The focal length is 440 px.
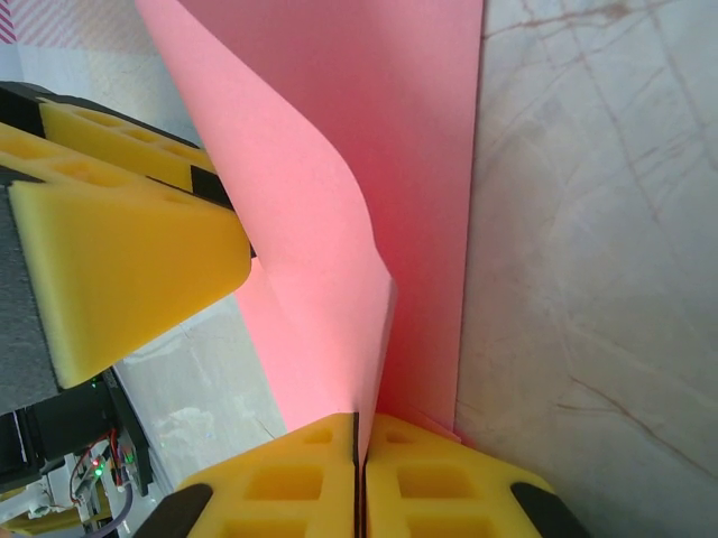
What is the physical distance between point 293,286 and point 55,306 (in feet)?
0.152

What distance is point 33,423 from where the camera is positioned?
374mm

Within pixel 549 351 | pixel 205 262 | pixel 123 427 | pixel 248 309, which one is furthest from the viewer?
pixel 123 427

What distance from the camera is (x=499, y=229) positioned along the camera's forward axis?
0.063m

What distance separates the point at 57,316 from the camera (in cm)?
6.9

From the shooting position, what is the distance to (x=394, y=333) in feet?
0.281

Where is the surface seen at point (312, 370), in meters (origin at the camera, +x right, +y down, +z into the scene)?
(-0.011, 0.026, 0.114)

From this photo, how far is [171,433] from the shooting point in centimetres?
27.7

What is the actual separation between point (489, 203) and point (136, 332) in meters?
0.064

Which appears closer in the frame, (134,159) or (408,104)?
(408,104)

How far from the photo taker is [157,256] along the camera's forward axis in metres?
0.079

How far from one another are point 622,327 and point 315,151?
0.197 ft

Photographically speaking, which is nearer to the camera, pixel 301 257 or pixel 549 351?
pixel 549 351

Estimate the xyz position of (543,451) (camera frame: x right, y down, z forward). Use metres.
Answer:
(0.028, 0.027, 0.065)

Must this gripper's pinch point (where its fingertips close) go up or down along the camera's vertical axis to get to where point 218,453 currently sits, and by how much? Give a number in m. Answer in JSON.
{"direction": "down", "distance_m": 0.049}

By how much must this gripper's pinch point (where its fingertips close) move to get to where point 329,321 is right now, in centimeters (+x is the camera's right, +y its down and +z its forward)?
(-0.7, -2.4, 0.6)

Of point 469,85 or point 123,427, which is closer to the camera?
point 469,85

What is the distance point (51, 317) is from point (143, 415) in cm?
32.0

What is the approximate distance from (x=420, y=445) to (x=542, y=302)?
0.106 ft

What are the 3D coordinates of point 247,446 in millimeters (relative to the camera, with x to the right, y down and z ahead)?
(-41, 68, 168)

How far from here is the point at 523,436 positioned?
68 mm

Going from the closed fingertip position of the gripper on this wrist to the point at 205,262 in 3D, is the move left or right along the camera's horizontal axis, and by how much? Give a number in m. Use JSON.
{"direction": "left", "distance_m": 0.031}

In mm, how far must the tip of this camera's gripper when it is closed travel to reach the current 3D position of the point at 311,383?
28

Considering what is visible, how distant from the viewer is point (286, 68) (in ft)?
0.286

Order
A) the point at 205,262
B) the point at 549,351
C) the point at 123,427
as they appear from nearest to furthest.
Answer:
the point at 549,351 < the point at 205,262 < the point at 123,427

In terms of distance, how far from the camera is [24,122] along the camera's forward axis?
108 mm

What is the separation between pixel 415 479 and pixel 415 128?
5.6 centimetres
